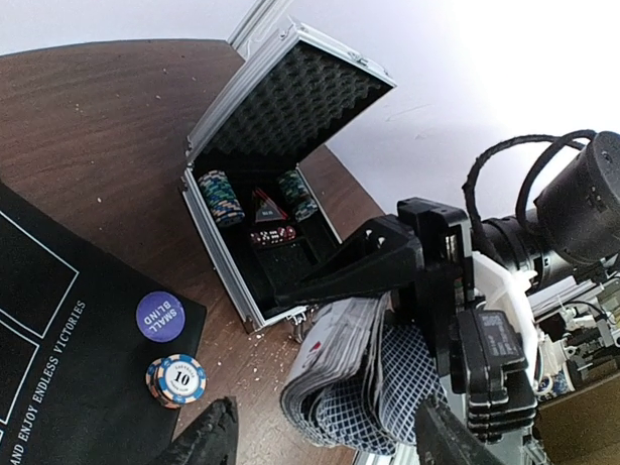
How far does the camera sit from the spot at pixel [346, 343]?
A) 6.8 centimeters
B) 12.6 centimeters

B)

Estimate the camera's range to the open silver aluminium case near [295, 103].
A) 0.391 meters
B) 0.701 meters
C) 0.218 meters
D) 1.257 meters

A)

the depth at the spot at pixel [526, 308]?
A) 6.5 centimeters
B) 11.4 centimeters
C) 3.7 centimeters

B)

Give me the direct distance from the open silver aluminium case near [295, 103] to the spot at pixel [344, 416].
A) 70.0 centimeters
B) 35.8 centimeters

B)

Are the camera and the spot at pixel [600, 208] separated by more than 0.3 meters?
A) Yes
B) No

B)

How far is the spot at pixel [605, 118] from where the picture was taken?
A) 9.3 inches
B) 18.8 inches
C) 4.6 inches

B)

